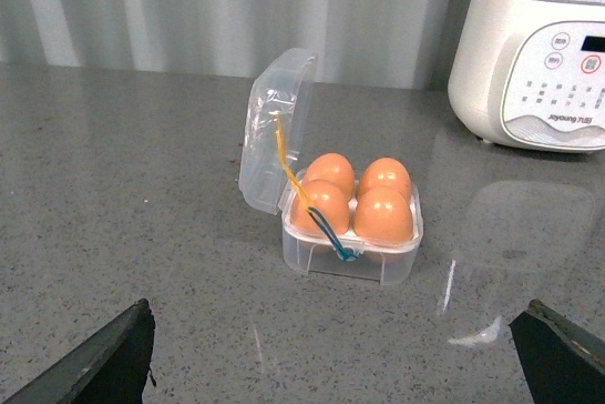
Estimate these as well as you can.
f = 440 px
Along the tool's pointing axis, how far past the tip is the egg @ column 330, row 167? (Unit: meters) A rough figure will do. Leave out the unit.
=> 0.23
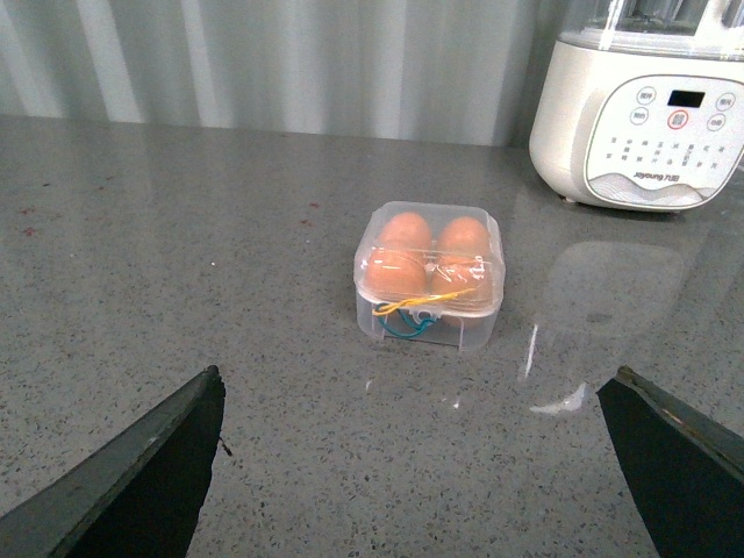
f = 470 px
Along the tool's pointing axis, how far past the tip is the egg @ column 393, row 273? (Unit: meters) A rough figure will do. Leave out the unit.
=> 0.18
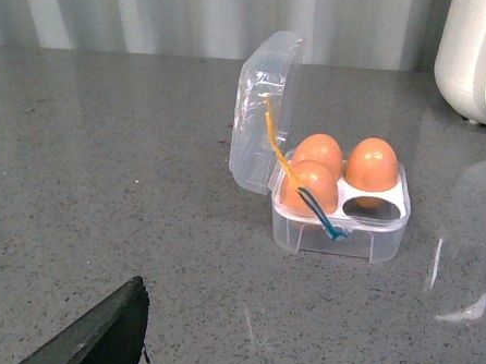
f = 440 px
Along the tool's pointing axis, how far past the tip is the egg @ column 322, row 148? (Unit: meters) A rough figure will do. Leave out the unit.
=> 0.23
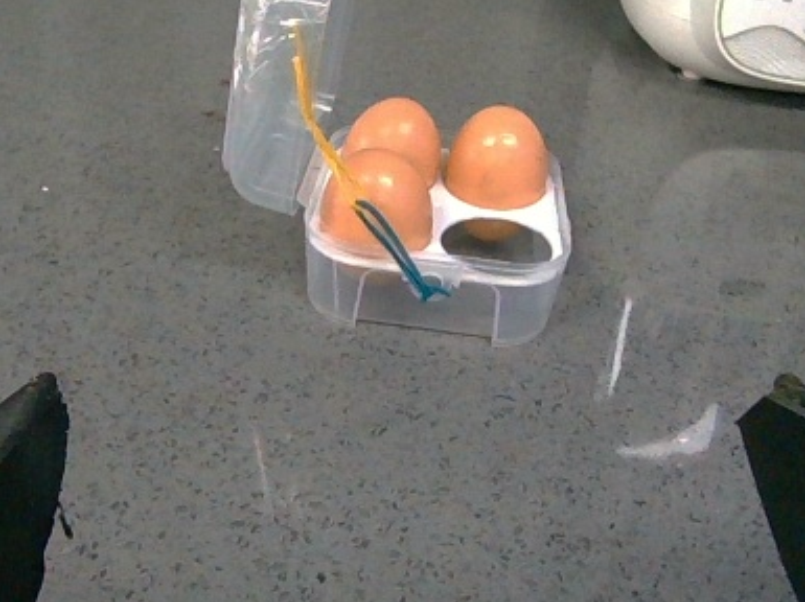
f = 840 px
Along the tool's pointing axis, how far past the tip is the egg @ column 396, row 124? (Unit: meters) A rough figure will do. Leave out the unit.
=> 0.23
